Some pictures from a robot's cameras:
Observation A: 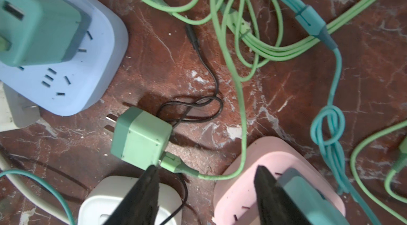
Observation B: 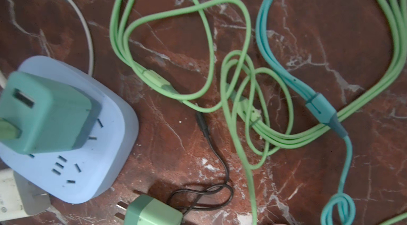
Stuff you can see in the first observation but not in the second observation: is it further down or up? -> down
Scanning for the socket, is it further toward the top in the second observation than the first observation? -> no
